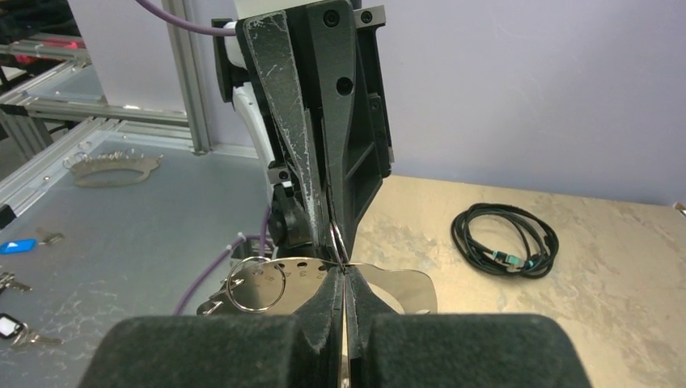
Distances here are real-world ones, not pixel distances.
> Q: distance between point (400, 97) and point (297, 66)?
around 513 millimetres
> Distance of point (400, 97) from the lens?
around 656 millimetres
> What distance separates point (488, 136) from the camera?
around 694 millimetres
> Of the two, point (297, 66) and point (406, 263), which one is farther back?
point (406, 263)
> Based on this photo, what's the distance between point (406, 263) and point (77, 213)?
around 548 millimetres
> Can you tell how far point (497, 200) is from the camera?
around 706 millimetres
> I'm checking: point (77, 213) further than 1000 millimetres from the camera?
nope
